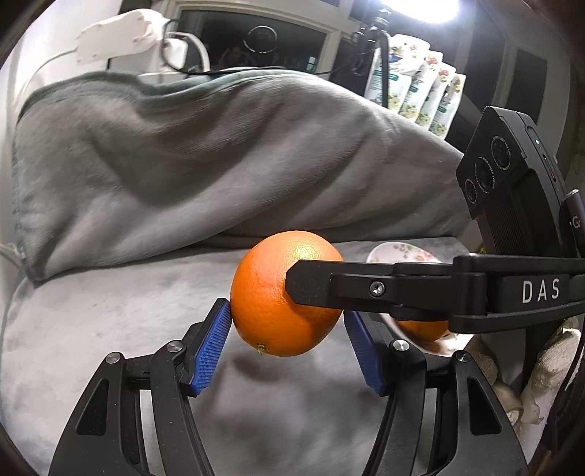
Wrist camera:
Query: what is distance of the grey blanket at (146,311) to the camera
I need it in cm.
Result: 16.9
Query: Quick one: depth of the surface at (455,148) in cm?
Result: 28.6
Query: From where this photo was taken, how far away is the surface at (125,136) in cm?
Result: 13.5
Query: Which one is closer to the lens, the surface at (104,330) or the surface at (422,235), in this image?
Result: surface at (104,330)
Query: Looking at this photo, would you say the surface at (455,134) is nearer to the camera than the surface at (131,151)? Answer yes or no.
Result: No
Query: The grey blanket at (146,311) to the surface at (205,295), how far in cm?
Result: 6.0
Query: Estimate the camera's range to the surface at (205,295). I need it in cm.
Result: 20.1
